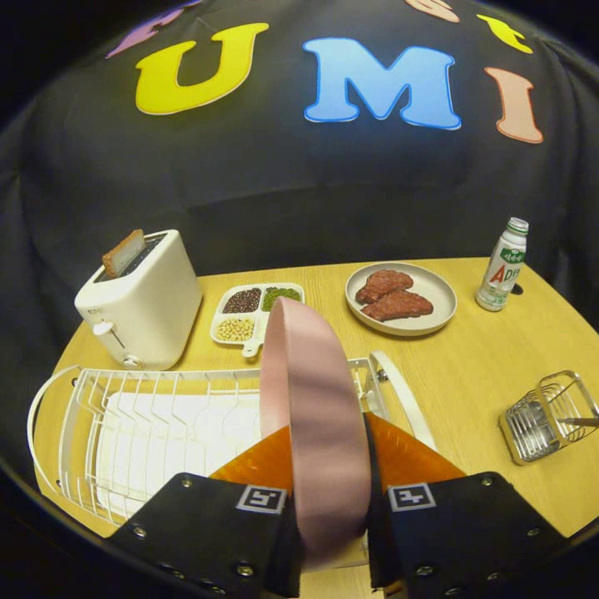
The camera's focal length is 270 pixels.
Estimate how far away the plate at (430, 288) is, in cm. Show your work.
Physical size ≈ 20.4 cm
Edge pixels: (345, 299), (456, 299)
Size in pixels = 456 - 345 = 111 px
Depth = focal length · physical size / size in pixels = 270 · 20.4 / 111 = 49.6 cm
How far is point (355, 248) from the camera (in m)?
0.64
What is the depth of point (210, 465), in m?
0.23
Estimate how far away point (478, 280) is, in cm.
57.0
